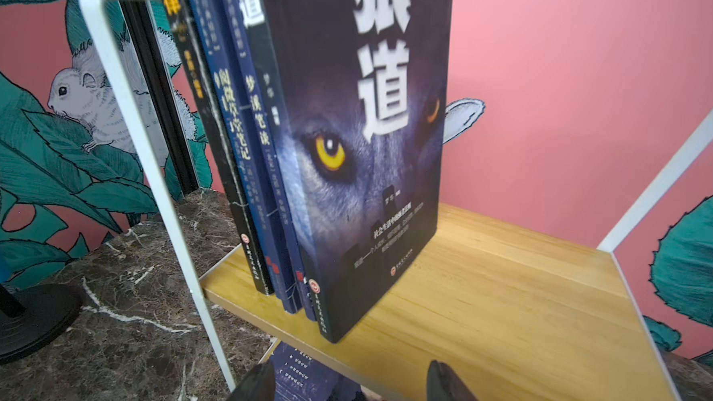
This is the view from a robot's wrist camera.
If the black wolf-eye book @ (x=363, y=161) should be pushed away from the navy books @ (x=238, y=132), do the fingers go on its right or left side in the camera image? Left.
If a finger tracing straight across the picture must touch the navy books @ (x=238, y=132) before the black wolf-eye book @ (x=363, y=161), does it start from the left or right? Left.
